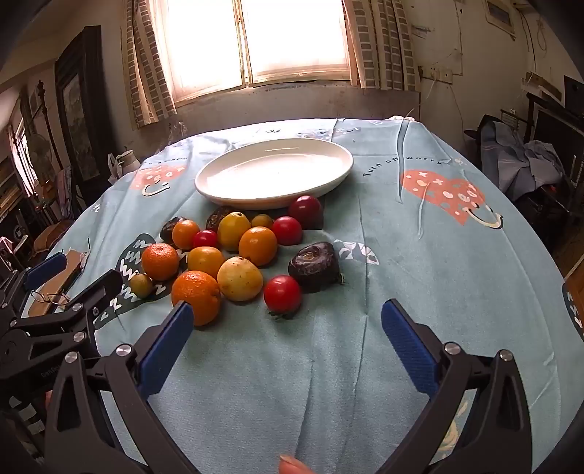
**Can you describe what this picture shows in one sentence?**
Two black robotic grippers reach over a cloth-covered table holding a cluster of round, fruit-like objects in orange, yellow, red and dark colours in front of an empty white oval dish.

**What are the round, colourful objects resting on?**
They are resting on a table covered with a pale blue-grey cloth that has some printed patterns.

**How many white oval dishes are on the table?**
Just one.

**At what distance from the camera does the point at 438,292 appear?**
Roughly 6.2 inches

